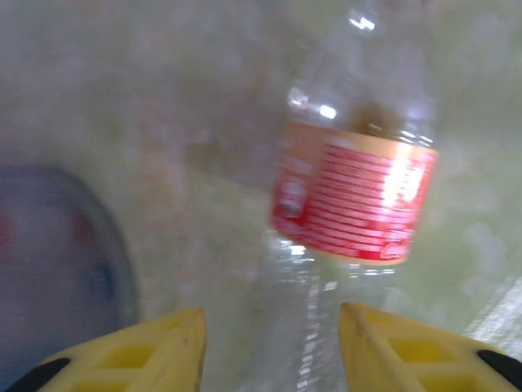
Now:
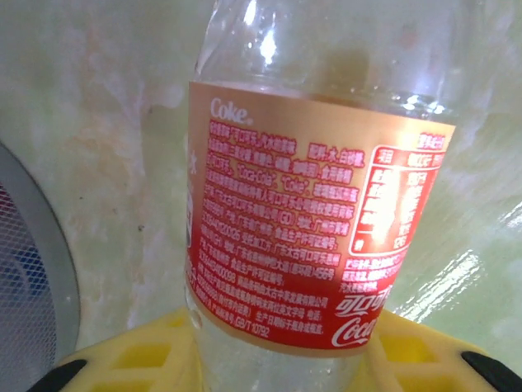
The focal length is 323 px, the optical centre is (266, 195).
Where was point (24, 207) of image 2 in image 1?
[99, 231]
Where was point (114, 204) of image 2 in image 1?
[164, 220]
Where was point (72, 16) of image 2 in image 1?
[134, 90]
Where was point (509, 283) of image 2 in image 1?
[466, 246]
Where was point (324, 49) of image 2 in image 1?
[303, 89]
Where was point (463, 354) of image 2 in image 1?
on the gripper
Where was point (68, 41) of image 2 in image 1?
[132, 107]
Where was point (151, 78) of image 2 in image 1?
[188, 125]
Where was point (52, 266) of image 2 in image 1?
[119, 277]
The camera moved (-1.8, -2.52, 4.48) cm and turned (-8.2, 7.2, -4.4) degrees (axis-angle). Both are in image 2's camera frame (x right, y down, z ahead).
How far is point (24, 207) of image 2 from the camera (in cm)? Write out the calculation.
Same point in image 1: (99, 231)
Lens distortion: small
Corrected for the turn = (99, 231) rotated by (8.2, -7.2, 4.4) degrees = (44, 170)
Shift in y = 170 - 207 = -37 px
Pixels from centre = 170 - 195 = -25 px
Depth = (focal length * move down - pixels from centre * move ahead) / shift = (323 * (-2.52) - (-25) * 4.48) / (-37) = (-813.96 - (-112)) / (-37) = -701.96 / (-37) = 19.0 cm
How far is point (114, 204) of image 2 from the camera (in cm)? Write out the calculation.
Same point in image 1: (164, 220)
Lens distortion: small
Corrected for the turn = (164, 220) rotated by (8.2, -7.2, 4.4) degrees = (117, 164)
Shift in y = 164 - 204 = -40 px
Pixels from centre = 164 - 195 = -31 px
Depth = (focal length * move down - pixels from centre * move ahead) / shift = (323 * (-2.52) - (-31) * 4.48) / (-40) = (-813.96 - (-138.88)) / (-40) = -675.08 / (-40) = 16.9 cm
